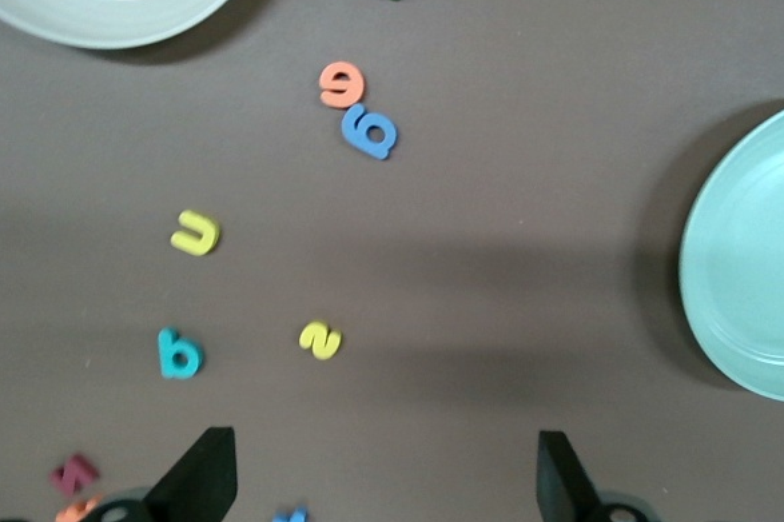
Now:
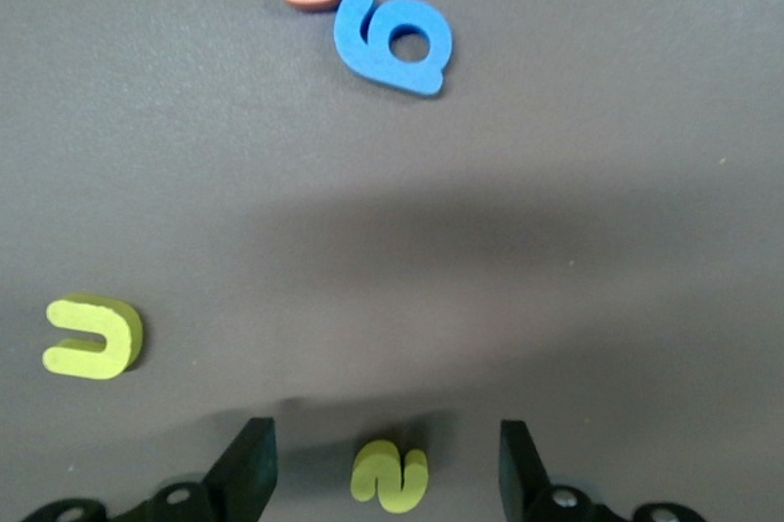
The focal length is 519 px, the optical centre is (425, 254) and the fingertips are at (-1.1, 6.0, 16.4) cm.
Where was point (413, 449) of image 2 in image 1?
[335, 328]
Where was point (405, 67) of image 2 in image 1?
[371, 144]
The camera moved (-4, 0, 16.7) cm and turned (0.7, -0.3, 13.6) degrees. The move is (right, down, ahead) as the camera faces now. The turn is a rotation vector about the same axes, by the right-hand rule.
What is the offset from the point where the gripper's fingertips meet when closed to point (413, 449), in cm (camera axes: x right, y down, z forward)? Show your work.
Match in image 1: (335, 328)
Lens distortion: small
Corrected for the turn = (335, 328) rotated by (-0.7, 0.3, -13.6) degrees = (358, 353)
Shift in y = 353 − 449 = -96 px
Pixels from centre = 353 − 254 = 99 px
Depth = (focal length × move down − pixels from centre × move ahead) / shift = (519 × 0 − 99 × 16.7) / (-96) = (0 − 1653.3) / (-96) = -1653.3 / (-96) = 17.2 cm
Right of the camera = (x − centre x) × depth / focal length = (413 − 425) × 17.2 / 519 = -0.4 cm
Down from the camera = (y − centre y) × depth / focal length = (449 − 254) × 17.2 / 519 = 6.5 cm
From the fingertips = (right, down, depth) − fingertips = (-0.4, 6.5, 17.2) − (-1.1, 6.0, 16.4) = (0.7, 0.5, 0.8) cm
Would closing now pinch that exact spot? maybe
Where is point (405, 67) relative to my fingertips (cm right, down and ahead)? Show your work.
Match in image 1: (371, 144)
Lens distortion: small
Corrected for the turn = (371, 144) rotated by (-0.7, 0.3, -13.6) degrees = (350, 166)
Shift in y = 166 − 67 = 99 px
Pixels from centre = 166 − 254 = -88 px
Depth = (focal length × move down − pixels from centre × move ahead) / shift = (519 × 0 − (-88) × 16.7) / 99 = (0 − (-1469.6)) / 99 = 1469.6 / 99 = 14.8 cm
Right of the camera = (x − centre x) × depth / focal length = (405 − 425) × 14.8 / 519 = -0.6 cm
Down from the camera = (y − centre y) × depth / focal length = (67 − 254) × 14.8 / 519 = -5.3 cm
From the fingertips = (right, down, depth) − fingertips = (-0.6, -5.3, 14.8) − (-1.1, 6.0, 16.4) = (0.5, -11.3, -1.6) cm
Would closing now pinch that exact spot? no
